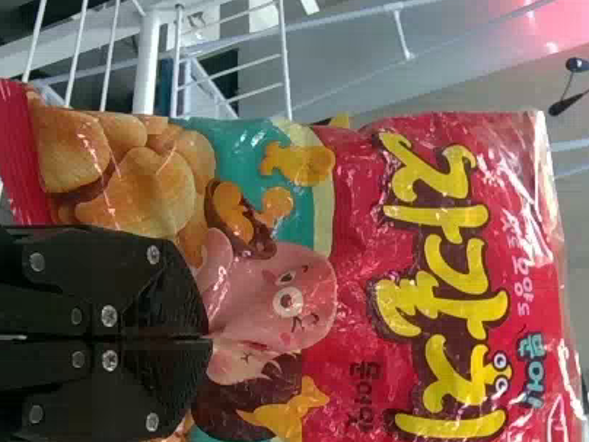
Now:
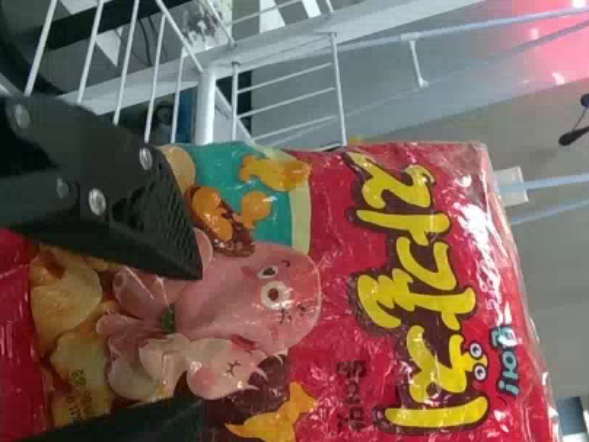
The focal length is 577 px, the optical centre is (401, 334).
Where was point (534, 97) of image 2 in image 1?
[523, 67]
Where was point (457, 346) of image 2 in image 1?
moved
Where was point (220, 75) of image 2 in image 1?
[165, 20]
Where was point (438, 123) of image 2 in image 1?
[425, 96]
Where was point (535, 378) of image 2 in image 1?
moved
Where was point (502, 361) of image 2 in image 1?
moved
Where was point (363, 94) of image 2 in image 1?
[349, 69]
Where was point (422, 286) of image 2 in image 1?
moved
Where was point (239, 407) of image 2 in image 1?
moved
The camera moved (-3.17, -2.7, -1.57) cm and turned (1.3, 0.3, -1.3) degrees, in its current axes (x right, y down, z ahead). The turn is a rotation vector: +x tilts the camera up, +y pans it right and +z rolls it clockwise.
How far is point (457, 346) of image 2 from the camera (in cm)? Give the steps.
Match in image 1: it moved, so can't triangulate
Depth ≈ 22.8 cm
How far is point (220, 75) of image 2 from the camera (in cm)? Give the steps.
Match in image 1: (165, 20)
Lens distortion: too large to triangulate
Depth ≈ 42.5 cm
